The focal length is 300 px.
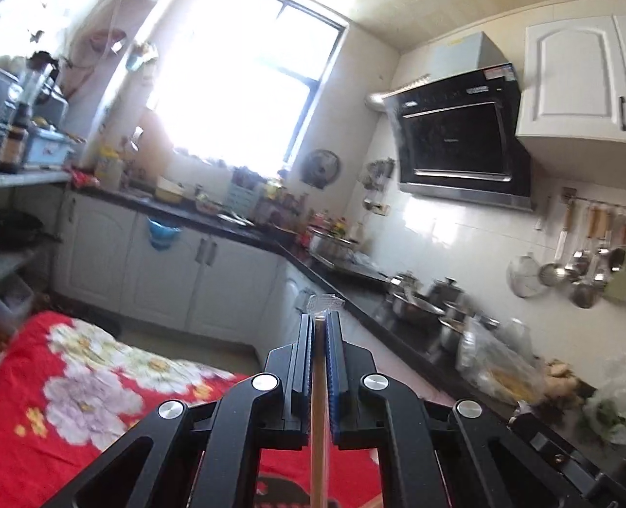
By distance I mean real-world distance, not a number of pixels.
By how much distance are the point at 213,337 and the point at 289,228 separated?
2.949 ft

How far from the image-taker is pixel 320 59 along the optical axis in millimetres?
2118

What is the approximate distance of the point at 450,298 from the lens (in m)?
1.142

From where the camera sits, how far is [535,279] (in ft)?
2.890

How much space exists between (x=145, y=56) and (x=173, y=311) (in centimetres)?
164.0

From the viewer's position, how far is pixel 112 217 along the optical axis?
49.79 inches

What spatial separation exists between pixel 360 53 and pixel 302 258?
189.5 cm

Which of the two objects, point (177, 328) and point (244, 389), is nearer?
point (244, 389)

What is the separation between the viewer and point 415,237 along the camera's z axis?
159.3cm

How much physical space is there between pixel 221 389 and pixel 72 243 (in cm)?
133.0

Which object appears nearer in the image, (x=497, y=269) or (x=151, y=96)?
(x=497, y=269)

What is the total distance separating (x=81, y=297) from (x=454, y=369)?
1.739 m

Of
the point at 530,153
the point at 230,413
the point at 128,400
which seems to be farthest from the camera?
the point at 530,153

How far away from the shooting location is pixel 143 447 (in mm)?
52

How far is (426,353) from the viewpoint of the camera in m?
0.667

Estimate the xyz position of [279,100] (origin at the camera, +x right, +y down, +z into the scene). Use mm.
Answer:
(-257, -1172, 2074)

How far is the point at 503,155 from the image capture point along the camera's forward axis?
98.6 cm

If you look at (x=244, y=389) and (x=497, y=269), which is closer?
(x=244, y=389)

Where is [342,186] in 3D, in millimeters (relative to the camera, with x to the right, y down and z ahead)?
(228, -524, 2270)

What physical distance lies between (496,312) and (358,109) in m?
1.873

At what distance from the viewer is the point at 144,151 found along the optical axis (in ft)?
5.537

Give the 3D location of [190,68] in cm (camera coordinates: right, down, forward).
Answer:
(-89.9, -136.3, 175.8)

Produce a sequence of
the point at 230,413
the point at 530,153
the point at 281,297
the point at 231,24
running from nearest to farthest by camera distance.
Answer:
the point at 230,413 → the point at 530,153 → the point at 281,297 → the point at 231,24
